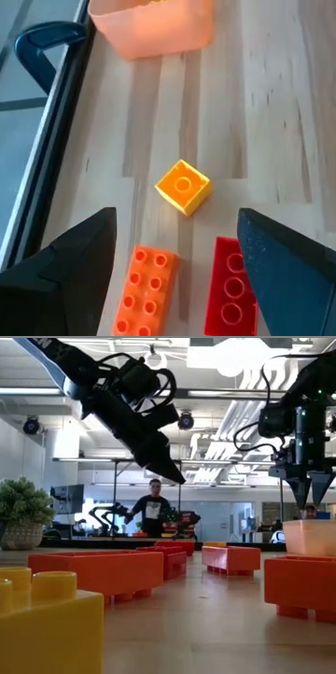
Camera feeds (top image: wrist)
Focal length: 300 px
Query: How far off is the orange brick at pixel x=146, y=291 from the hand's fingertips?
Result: About 12.4 cm.
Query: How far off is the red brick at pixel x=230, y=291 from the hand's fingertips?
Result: About 11.5 cm.
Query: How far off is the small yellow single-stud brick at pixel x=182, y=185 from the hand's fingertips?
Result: About 13.3 cm.
